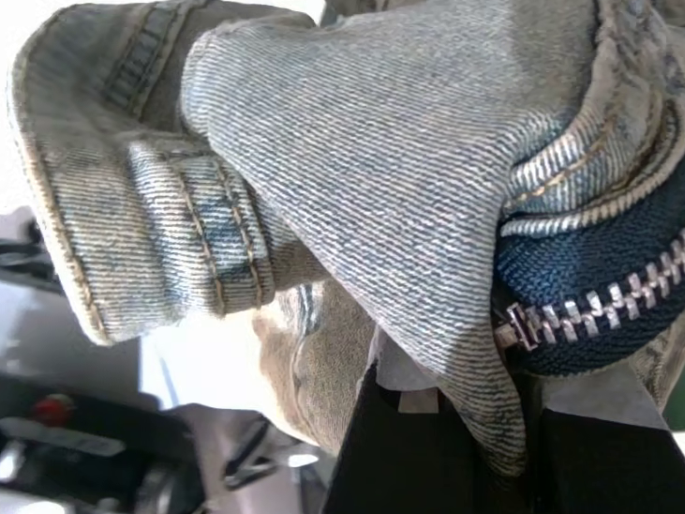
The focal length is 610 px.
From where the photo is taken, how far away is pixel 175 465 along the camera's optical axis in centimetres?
60.0

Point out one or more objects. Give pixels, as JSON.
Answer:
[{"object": "metal zipper", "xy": [622, 282]}]

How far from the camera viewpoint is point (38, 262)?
0.601 meters

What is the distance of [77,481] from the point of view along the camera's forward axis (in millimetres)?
630

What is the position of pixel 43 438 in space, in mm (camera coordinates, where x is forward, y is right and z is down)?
(622, -278, 171)

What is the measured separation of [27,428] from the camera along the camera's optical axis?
62.1cm

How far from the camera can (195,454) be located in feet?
1.947

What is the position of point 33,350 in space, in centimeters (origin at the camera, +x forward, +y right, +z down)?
(58.4, -27.1, 8.2)

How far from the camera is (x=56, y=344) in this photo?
0.578 m

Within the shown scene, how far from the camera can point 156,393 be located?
0.575m

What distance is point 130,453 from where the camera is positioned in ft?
1.989
